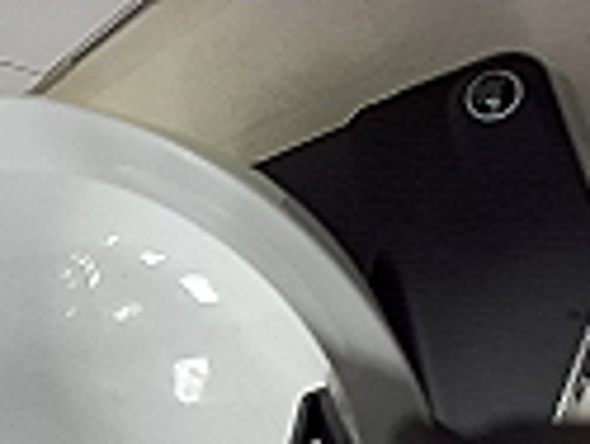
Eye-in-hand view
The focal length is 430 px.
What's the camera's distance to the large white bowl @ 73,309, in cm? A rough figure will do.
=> 17 cm
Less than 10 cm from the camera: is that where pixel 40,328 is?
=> no
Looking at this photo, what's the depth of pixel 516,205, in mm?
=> 420 mm
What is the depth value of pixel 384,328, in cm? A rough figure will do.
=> 14 cm
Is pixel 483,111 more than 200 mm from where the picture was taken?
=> yes
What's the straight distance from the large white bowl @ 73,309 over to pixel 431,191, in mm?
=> 386 mm
